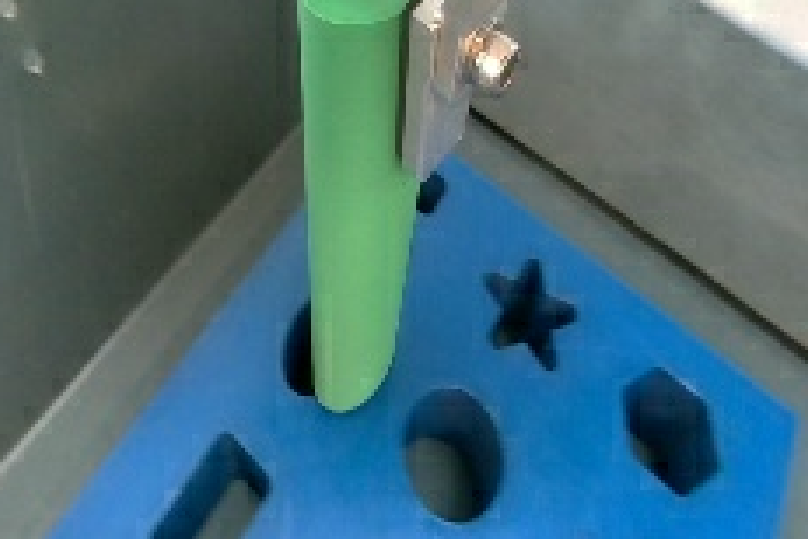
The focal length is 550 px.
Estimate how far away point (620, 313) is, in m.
0.261
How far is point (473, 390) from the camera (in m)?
0.240
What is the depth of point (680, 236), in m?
0.331
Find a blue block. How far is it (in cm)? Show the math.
Location: (631, 488)
Edges: (148, 409), (781, 409)
Span in the image = 781 - 148 = 633 px
Actual span ≈ 27.9 cm
Distance = focal length * actual span / span in the image = 550 * 27.9 / 633 = 24.2 cm
